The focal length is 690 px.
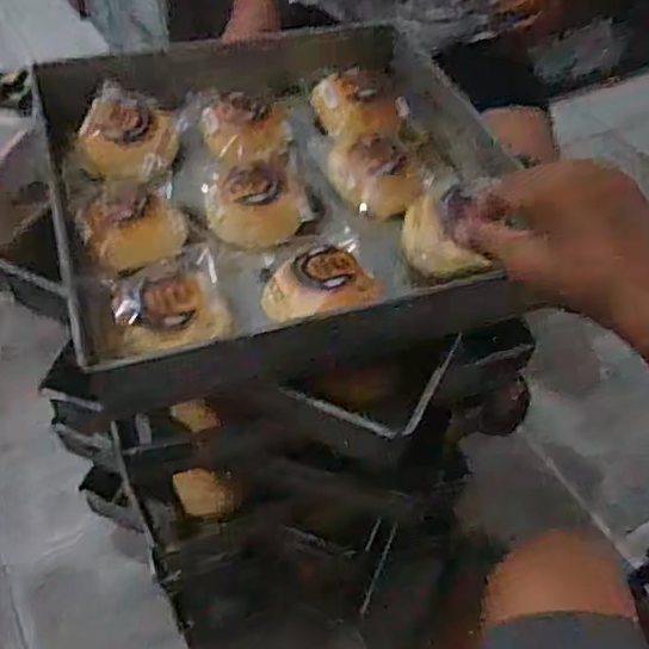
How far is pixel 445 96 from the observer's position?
2.483ft

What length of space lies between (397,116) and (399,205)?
0.148 m

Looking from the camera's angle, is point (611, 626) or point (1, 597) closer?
point (611, 626)

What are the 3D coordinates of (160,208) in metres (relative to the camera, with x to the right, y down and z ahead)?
(-0.146, -0.103, 0.616)

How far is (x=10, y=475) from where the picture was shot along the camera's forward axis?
1066 millimetres

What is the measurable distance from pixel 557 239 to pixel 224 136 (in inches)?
16.02

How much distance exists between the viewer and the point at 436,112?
0.778m

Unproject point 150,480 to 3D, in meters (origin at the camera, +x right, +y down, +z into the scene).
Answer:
(-0.190, 0.171, 0.760)

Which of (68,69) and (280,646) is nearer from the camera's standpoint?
(68,69)

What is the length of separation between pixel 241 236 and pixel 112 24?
57.73 inches

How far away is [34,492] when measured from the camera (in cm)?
104.8

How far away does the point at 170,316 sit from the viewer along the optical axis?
531mm

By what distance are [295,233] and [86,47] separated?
5.437 ft

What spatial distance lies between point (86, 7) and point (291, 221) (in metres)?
1.672

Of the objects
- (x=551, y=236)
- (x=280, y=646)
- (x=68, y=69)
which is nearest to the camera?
(x=551, y=236)

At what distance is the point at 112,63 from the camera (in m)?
0.751

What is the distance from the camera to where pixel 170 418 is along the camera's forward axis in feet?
2.199

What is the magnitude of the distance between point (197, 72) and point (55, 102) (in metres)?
0.154

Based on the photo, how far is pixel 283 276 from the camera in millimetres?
584

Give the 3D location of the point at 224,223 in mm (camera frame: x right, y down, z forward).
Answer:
(-92, -94, 643)

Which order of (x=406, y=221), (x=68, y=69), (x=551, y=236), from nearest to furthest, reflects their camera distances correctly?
1. (x=551, y=236)
2. (x=406, y=221)
3. (x=68, y=69)

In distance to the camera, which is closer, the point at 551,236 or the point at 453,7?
the point at 551,236

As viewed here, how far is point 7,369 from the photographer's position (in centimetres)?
117.0
